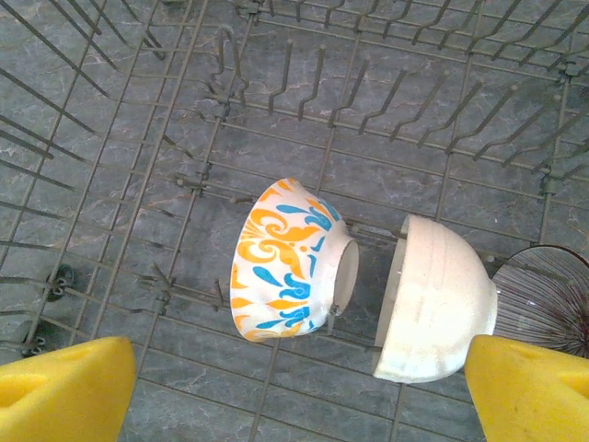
To get the plain white bowl at (437, 305) out of the picture by the shortest sideways route, do I slide it left or right?
Right.
Nudging the dark-streaked bowl at (548, 298) so it sits further from the image's vertical centre line means moving it which way, left or right?
Right.
Should a planner that only sees the left half of the picture be able to grasp the plain white bowl at (437, 305)?
No.
